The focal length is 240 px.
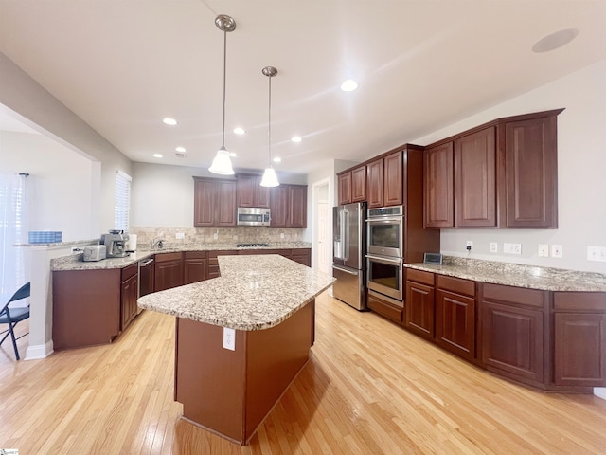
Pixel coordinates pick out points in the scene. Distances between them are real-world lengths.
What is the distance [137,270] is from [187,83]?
2.55 metres

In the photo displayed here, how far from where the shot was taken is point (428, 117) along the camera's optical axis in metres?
2.90

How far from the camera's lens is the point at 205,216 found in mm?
5137

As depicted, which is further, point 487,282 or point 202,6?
point 487,282

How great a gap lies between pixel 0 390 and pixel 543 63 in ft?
16.5

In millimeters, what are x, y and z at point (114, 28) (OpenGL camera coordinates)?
(-1246, 1308, -1609)

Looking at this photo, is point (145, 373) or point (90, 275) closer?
point (145, 373)

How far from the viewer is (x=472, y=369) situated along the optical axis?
2.30 metres

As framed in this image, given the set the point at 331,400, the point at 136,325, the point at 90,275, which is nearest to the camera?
the point at 331,400

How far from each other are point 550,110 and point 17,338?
228 inches

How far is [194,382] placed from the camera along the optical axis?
1.58 m

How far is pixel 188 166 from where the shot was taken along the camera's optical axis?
5.21 metres

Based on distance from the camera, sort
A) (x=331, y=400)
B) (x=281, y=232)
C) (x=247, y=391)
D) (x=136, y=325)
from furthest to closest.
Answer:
(x=281, y=232)
(x=136, y=325)
(x=331, y=400)
(x=247, y=391)

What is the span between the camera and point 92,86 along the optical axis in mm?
2273

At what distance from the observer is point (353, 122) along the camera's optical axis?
3.06 m

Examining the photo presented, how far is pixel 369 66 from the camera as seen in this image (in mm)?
1969

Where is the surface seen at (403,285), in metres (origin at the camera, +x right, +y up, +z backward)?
(1.29, -0.74, -3.11)

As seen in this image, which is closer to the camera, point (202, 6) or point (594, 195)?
point (202, 6)

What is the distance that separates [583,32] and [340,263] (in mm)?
3517

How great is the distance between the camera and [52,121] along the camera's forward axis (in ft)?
7.93

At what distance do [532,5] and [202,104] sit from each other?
270 cm

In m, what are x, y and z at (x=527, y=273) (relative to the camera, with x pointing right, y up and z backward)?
(2.17, -0.44, -2.36)

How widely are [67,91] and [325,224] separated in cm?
528
